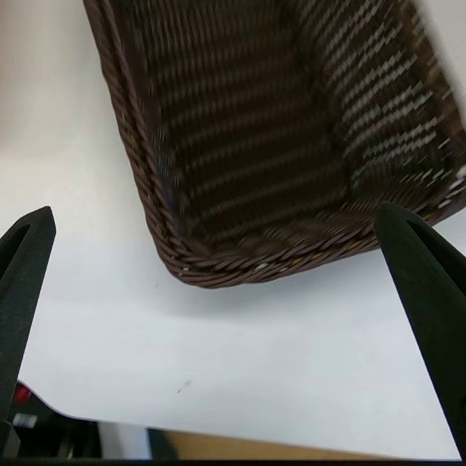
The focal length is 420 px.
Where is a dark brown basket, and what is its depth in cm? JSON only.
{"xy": [291, 122], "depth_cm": 35.0}
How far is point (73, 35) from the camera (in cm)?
38.1
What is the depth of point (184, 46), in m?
0.368
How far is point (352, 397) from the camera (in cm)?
31.6
